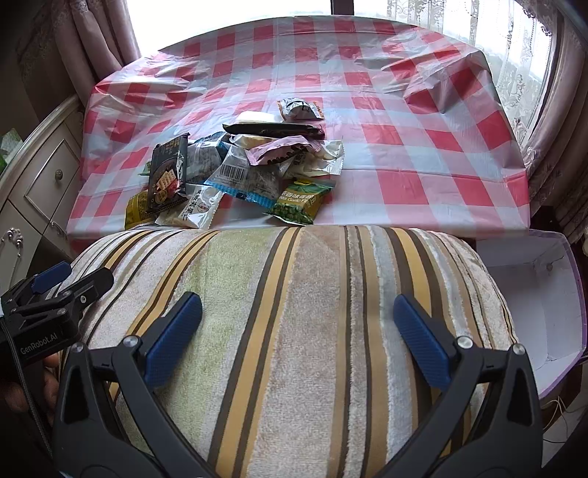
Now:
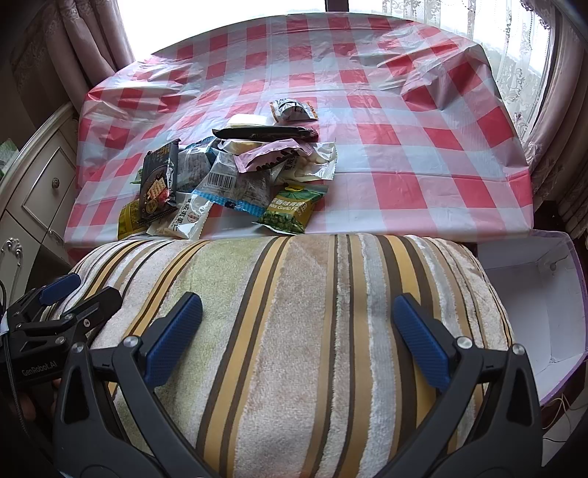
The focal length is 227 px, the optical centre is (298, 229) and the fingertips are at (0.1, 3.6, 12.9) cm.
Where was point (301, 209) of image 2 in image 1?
[310, 202]
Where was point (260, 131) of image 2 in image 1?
[269, 127]
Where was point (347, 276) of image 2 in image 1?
[358, 261]
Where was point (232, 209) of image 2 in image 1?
[242, 200]
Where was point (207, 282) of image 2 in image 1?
[222, 267]
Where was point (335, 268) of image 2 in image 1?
[347, 253]
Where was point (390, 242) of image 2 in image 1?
[396, 233]
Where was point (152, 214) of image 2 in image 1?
[161, 205]
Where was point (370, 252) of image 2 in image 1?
[379, 241]
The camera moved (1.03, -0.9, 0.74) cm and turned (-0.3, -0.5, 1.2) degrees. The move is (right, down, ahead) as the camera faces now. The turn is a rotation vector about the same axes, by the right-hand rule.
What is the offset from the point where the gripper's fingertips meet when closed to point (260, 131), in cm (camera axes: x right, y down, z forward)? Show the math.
Match in image 1: (269, 127)
Lens distortion: small
With the camera's turn undone = (269, 127) rotated by (0.3, 0.5, -1.2) degrees = (269, 126)
Shift in x = 269 − 260 = 9 px, too small to triangulate
Depth ≈ 25.6 cm
Right of the camera ≈ -4.6 cm
Down from the camera ≈ -11.9 cm
Offset = (right, down, depth) − fingertips = (-4.6, -11.9, 25.6) − (0.1, 3.6, 12.9) = (-4.7, -15.5, 12.7) cm
Would closing now pinch that exact spot? no
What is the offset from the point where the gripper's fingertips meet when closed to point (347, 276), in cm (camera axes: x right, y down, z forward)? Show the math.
Match in image 1: (358, 261)
Lens distortion: too large to triangulate
Depth ≈ 12.2 cm
Right of the camera = (x − centre x) × depth / focal length = (347 − 298) × 12.2 / 227 = 2.6 cm
Down from the camera = (y − centre y) × depth / focal length = (276 − 229) × 12.2 / 227 = 2.5 cm
Offset = (right, down, depth) − fingertips = (2.6, 2.5, 12.2) − (0.1, 3.6, 12.9) = (2.5, -1.1, -0.7) cm
Would closing now pinch that exact spot? maybe
